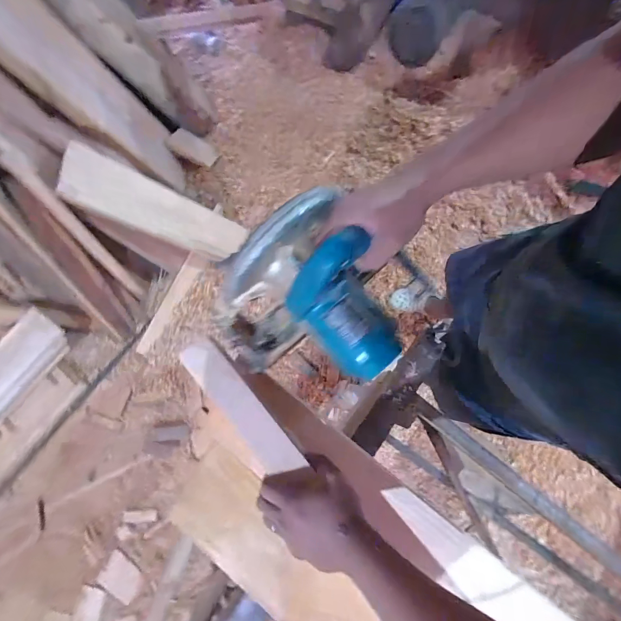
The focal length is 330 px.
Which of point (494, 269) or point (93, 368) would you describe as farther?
point (93, 368)

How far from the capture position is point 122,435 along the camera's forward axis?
134.0 cm

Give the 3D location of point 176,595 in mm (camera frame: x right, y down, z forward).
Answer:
(-480, 1023, 1185)

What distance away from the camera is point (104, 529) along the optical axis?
1.294m

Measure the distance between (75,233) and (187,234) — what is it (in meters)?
0.351

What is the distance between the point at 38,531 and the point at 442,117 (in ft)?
7.518

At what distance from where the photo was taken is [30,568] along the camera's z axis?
127.2cm

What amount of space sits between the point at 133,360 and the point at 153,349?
12.5 centimetres

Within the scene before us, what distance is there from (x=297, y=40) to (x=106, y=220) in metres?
1.266

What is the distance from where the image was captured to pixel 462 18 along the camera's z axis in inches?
44.07

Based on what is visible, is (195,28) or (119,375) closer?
(119,375)

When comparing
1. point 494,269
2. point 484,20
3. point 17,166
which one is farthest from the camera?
point 484,20

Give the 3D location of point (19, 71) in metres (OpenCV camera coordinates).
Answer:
(-0.836, -0.687, 0.948)

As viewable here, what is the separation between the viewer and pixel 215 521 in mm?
474

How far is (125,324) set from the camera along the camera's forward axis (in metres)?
1.375

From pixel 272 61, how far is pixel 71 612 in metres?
2.478

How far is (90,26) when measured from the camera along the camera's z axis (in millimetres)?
1067

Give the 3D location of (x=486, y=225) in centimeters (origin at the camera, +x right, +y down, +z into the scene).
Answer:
(70.9, -34.2, 132.9)

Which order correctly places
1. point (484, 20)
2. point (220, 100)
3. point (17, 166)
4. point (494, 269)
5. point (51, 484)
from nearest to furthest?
1. point (494, 269)
2. point (17, 166)
3. point (484, 20)
4. point (51, 484)
5. point (220, 100)

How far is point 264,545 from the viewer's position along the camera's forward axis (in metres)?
0.473

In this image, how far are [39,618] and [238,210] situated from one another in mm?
1727

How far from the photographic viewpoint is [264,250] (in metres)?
0.364

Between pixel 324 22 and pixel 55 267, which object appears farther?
pixel 324 22
